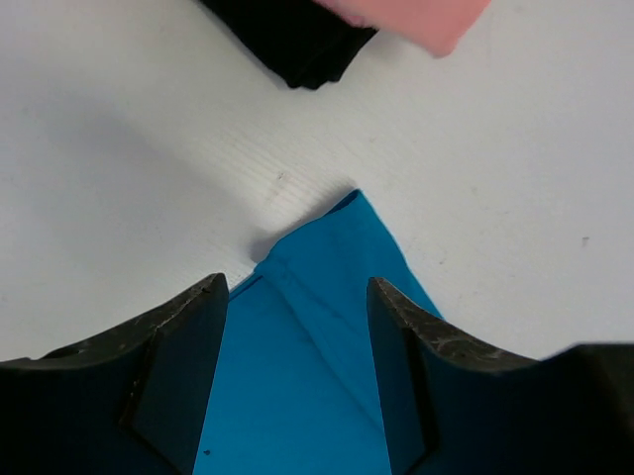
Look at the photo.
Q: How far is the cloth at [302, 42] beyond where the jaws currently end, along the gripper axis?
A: approximately 14.3 cm
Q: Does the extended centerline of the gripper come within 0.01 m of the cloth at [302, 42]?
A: no
